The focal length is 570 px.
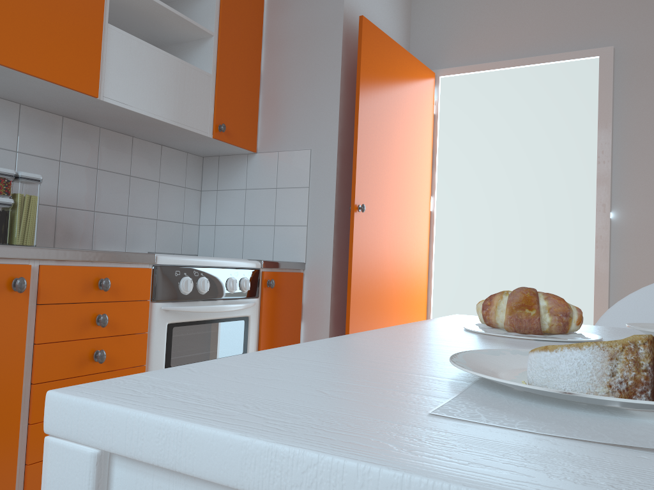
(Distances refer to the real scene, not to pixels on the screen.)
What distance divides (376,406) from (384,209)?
8.40ft

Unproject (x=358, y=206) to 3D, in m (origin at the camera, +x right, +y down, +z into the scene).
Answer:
(0.22, -0.15, 2.62)

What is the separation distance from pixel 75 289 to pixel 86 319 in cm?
10

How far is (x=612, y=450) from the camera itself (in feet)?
0.80

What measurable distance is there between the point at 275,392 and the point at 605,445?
0.17 meters

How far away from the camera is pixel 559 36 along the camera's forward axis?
10.1ft

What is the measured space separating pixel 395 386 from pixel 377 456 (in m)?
0.14

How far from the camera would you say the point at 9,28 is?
1.74m

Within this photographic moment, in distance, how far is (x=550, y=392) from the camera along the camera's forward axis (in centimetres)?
31

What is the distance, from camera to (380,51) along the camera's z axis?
2780 millimetres

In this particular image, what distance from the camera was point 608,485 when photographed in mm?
203

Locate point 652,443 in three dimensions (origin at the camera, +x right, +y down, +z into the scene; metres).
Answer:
(0.15, 0.09, 0.25)

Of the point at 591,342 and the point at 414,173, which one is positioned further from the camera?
the point at 414,173

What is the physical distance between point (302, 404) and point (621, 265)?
3.01m

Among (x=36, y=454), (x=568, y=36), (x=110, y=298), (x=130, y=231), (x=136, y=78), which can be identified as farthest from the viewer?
(x=568, y=36)

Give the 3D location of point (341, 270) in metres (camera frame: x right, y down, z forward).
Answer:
(0.15, 0.15, 2.73)

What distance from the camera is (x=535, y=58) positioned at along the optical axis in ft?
10.2

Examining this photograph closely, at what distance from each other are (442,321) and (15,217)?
5.34 ft

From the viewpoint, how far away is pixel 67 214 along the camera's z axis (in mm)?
2337

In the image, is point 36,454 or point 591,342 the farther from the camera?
point 36,454

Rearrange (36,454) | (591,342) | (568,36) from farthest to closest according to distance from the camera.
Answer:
(568,36)
(36,454)
(591,342)

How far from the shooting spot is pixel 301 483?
23cm
